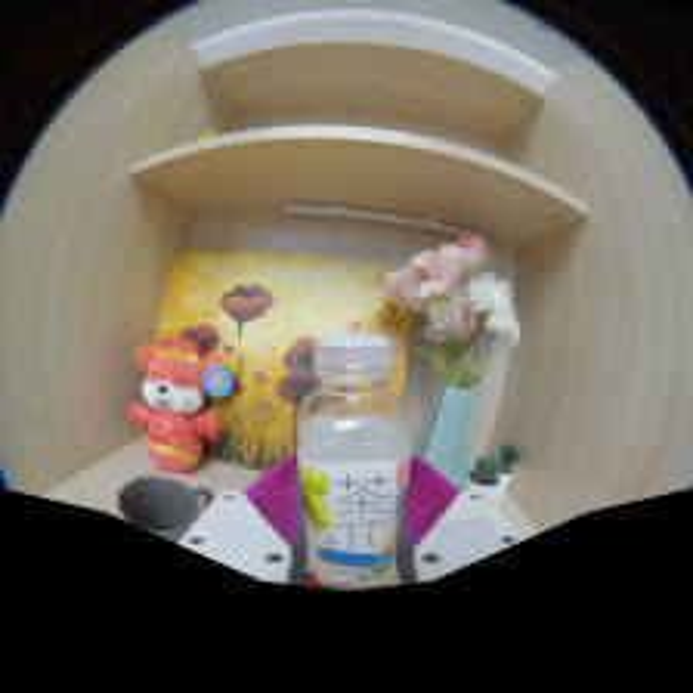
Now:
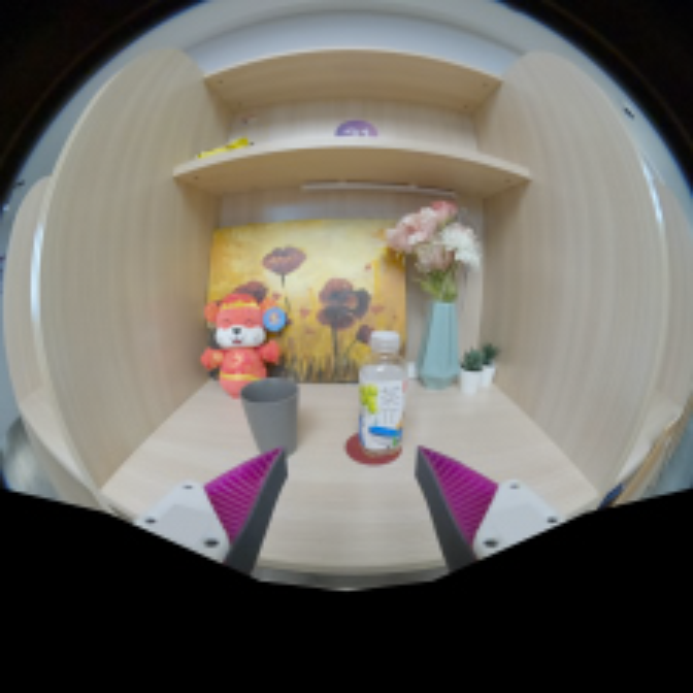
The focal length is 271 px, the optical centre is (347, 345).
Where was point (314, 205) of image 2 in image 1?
[298, 235]
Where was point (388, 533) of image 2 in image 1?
out of view
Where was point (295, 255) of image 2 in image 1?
[261, 297]
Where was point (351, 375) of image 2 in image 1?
hidden
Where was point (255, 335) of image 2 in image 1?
[186, 399]
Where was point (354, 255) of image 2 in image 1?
[339, 307]
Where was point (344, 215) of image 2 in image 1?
[336, 252]
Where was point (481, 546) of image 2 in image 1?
on the gripper
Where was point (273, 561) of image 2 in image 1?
out of view
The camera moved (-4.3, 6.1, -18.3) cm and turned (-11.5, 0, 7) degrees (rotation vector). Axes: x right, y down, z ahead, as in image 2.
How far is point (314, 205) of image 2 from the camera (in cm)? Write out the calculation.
Same point in image 1: (298, 235)
Lens distortion: too large to triangulate
Depth by eye ≈ 64.0 cm
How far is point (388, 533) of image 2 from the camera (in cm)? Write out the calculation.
Same point in image 1: out of view, so can't triangulate
Depth by eye ≈ 24.3 cm
